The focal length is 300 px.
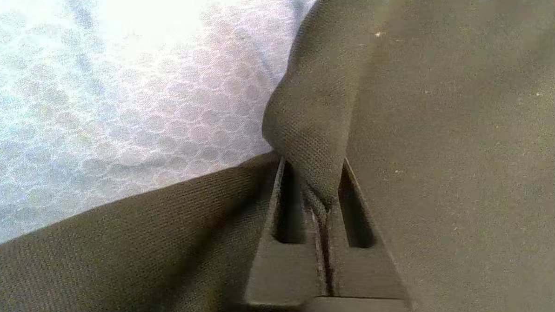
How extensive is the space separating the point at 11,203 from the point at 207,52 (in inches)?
3.22

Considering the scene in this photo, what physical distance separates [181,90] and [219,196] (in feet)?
0.133

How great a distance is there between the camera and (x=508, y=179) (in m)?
0.160

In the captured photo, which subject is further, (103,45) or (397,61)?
(397,61)

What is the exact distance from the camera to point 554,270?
0.530 ft

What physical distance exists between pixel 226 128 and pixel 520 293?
0.180m

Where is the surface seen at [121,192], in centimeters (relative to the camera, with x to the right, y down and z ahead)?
(-5.6, 1.3, 10.8)

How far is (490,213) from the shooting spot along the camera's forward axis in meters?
0.157

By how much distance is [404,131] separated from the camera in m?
0.146

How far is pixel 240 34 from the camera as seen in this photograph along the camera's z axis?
0.114 metres

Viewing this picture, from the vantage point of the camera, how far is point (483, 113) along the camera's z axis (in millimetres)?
156

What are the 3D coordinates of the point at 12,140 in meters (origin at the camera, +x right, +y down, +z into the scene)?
(-0.086, -0.005, 0.100)

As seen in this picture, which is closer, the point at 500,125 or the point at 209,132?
the point at 209,132

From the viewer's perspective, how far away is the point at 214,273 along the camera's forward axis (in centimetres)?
11.6

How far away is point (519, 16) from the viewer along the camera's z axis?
0.164 metres

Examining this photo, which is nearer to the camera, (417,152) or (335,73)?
(335,73)

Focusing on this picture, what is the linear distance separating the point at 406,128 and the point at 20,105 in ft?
0.504

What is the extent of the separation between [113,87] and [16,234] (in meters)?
0.058

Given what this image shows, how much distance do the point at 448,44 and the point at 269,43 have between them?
9.7cm

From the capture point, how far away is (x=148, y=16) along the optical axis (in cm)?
10.7

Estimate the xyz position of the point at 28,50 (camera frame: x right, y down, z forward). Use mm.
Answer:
(-81, -34, 100)
